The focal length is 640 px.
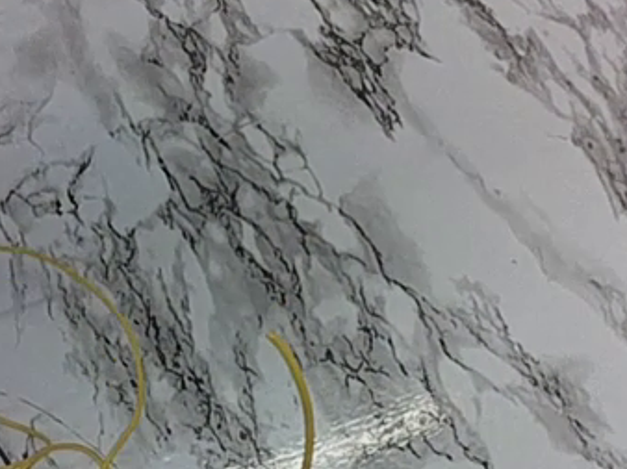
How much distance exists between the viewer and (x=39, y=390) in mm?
216

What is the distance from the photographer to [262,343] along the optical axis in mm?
239

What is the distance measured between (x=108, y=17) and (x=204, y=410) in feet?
0.641

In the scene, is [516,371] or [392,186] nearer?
[516,371]

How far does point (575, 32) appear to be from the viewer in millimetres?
345

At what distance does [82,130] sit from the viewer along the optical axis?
0.264 meters

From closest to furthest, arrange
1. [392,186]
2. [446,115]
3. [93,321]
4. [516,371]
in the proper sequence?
[93,321]
[516,371]
[392,186]
[446,115]

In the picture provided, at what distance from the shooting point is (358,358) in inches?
9.56

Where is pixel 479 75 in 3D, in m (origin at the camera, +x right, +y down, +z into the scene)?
(0.085, -0.082, 0.314)

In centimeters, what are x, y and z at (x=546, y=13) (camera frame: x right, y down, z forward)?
(13.8, -13.0, 34.6)

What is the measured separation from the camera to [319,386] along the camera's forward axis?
0.774 feet

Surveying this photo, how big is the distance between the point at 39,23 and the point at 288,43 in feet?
0.406

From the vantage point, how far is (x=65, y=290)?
23.4cm

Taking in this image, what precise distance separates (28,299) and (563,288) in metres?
0.226

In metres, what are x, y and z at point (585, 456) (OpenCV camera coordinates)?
(0.116, 0.091, 0.242)

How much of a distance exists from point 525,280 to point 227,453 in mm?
146

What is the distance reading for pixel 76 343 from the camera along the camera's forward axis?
0.226m

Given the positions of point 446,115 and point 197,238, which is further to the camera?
point 446,115

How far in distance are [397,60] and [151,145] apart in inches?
5.06

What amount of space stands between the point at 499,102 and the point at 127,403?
0.736 ft

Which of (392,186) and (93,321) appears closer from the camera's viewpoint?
(93,321)

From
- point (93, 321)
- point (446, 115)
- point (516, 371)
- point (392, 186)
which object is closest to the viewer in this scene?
point (93, 321)

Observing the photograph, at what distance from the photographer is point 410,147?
288 millimetres
